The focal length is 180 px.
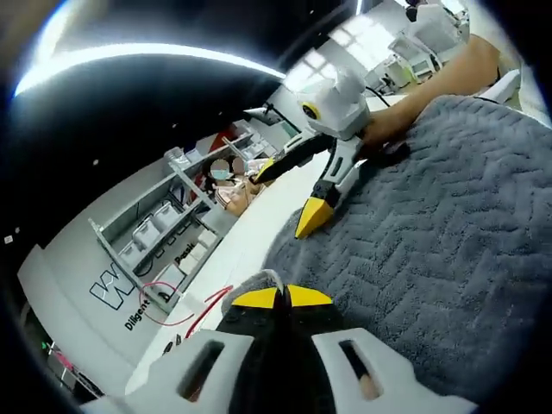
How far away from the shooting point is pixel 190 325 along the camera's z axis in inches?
12.63

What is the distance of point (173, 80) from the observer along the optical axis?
1.767m

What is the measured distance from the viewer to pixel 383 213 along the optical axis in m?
0.131

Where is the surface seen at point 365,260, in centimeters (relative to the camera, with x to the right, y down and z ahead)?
(6.0, 3.7, 11.3)

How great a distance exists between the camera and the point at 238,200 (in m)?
1.470

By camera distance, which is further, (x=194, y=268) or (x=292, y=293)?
(x=194, y=268)

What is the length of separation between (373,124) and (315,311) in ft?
0.693

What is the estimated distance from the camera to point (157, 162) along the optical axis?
9.431 feet

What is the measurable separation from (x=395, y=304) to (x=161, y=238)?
7.184 feet

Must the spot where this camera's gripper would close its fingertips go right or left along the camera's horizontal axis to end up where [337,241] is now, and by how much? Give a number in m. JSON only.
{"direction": "right", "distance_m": 0.055}

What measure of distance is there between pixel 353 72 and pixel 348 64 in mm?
5767

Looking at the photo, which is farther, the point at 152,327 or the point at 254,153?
the point at 254,153

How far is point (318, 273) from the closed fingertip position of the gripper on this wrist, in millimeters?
39

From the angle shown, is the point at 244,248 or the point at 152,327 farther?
the point at 152,327

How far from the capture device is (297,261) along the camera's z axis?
177mm

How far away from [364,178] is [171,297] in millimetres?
2279

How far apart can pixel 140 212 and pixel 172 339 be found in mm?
2437

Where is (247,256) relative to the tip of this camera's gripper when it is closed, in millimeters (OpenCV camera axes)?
(-71, 65, 279)

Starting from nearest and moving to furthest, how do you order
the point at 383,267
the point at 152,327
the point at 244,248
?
the point at 383,267 < the point at 244,248 < the point at 152,327

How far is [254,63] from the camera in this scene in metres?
2.715

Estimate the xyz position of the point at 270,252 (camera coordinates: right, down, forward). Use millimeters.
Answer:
(-13, 67, 259)

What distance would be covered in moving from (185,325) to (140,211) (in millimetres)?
2369

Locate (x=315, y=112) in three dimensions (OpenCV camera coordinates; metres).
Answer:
(0.040, -0.104, 0.181)

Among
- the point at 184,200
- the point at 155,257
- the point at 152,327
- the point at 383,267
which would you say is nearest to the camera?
the point at 383,267

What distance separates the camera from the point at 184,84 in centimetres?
203.5

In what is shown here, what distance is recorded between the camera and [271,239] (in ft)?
1.190

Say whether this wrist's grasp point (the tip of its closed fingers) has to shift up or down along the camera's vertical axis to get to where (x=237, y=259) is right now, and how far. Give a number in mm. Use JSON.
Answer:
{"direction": "down", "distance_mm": 87}
